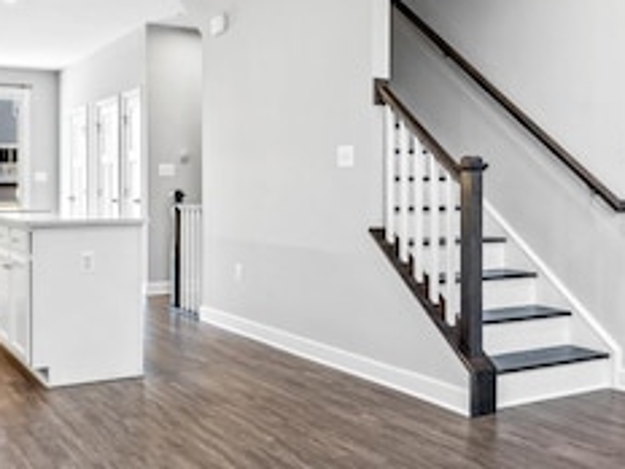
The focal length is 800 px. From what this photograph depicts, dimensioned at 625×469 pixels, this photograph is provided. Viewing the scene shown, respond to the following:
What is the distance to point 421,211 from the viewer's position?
14.2 ft

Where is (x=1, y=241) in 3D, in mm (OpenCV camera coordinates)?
(-2029, 32, 5190)

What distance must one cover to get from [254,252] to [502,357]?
2156 mm

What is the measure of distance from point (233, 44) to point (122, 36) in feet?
9.52

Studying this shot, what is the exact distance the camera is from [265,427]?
3660 millimetres

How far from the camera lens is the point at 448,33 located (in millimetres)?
5421

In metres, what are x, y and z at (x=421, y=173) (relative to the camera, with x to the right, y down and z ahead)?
(0.60, -0.34, 4.37)

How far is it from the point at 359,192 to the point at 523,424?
1587 mm

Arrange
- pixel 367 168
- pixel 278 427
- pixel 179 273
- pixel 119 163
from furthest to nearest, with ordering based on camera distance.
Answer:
pixel 119 163
pixel 179 273
pixel 367 168
pixel 278 427

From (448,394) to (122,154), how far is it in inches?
229

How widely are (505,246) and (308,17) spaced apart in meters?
1.89

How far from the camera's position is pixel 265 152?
5565 millimetres

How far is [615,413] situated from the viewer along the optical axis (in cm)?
386

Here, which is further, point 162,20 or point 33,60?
point 33,60

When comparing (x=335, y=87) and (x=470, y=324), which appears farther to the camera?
(x=335, y=87)

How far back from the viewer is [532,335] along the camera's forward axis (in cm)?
438

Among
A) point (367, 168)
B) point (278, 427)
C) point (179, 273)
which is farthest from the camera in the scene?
point (179, 273)

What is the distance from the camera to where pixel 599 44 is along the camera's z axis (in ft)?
14.2

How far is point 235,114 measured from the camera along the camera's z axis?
5953mm

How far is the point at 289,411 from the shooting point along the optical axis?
3.92 meters

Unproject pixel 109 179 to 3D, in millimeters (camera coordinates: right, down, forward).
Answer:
(-2354, -659, 9163)

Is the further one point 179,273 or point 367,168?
point 179,273

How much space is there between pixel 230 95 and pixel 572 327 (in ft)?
9.94
